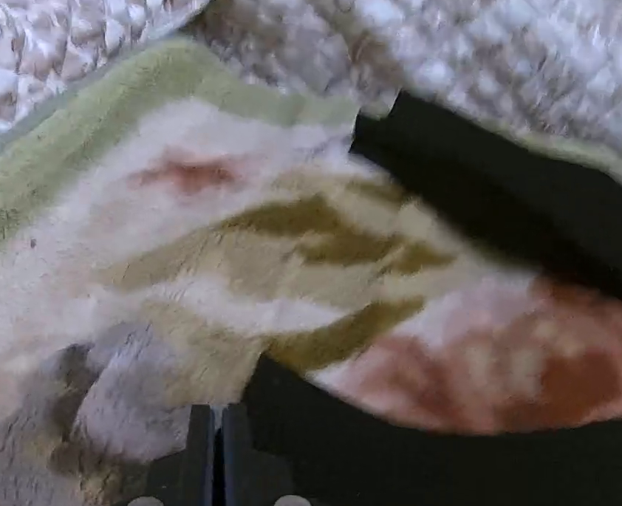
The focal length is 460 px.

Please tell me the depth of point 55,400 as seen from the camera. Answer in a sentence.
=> From the lens, point 55,400 is about 0.13 m away.
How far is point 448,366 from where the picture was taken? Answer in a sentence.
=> The distance from the camera to point 448,366 is 0.19 m.
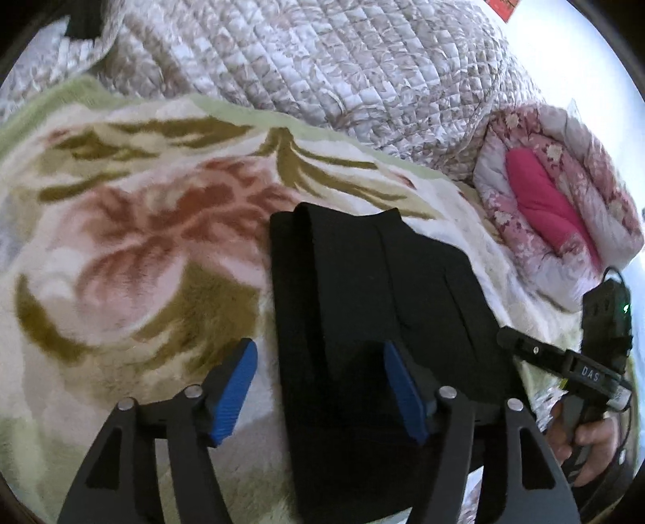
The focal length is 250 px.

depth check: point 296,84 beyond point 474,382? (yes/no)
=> Yes
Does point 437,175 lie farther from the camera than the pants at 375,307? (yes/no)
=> Yes
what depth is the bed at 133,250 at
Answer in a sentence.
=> The distance between the lens and the bed at 133,250 is 0.13 m.
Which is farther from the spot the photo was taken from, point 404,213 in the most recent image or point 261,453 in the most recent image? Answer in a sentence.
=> Of point 404,213 in the most recent image and point 261,453 in the most recent image, the more remote from the camera is point 404,213 in the most recent image.
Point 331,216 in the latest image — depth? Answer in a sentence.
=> Seen from the camera, point 331,216 in the latest image lies at a depth of 0.15 m.
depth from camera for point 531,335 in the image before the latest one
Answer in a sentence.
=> Point 531,335 in the image before the latest one lies at roughly 0.20 m from the camera.
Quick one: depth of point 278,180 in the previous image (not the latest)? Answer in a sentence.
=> The picture puts point 278,180 in the previous image (not the latest) at a depth of 0.22 m.
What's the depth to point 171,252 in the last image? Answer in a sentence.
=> In camera coordinates, point 171,252 in the last image has a depth of 0.14 m.
